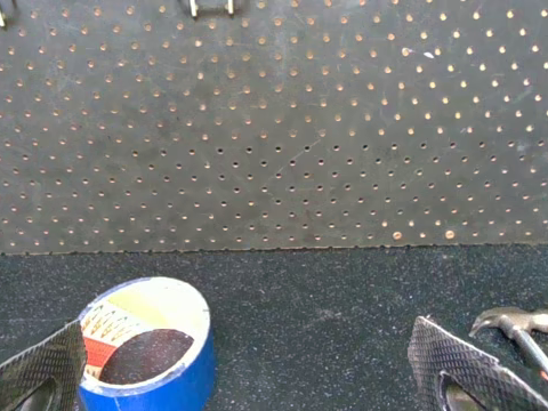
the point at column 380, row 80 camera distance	0.315 m.
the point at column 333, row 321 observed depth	0.296 m.
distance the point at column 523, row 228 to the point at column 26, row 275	0.481 m.
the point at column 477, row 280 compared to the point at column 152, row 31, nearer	The point at column 152, row 31.
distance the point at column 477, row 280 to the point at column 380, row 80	0.193 m.
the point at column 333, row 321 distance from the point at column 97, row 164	0.249 m.
